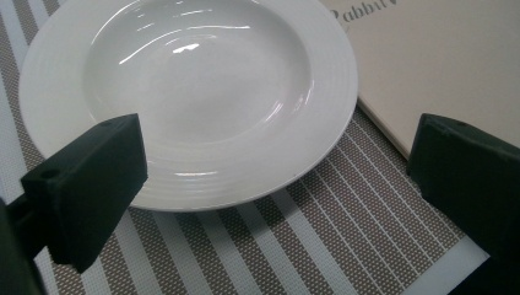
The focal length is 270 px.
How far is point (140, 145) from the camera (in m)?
0.085
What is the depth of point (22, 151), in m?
0.172
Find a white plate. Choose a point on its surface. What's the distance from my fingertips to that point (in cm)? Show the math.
Where the fingertips would meet: at (271, 136), depth ~ 10.8 cm
White plate: at (232, 71), depth ~ 20.6 cm
Ahead = object depth - fingertip depth = 20.6 - 10.8 = 9.8 cm
Right of the fingertips ~ -2.6 cm
Down from the fingertips ~ -5.4 cm
Total distance = sqrt(ahead**2 + right**2 + down**2) = sqrt(9.8**2 + (-2.6)**2 + (-5.4)**2) = 11.5 cm
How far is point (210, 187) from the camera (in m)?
0.142
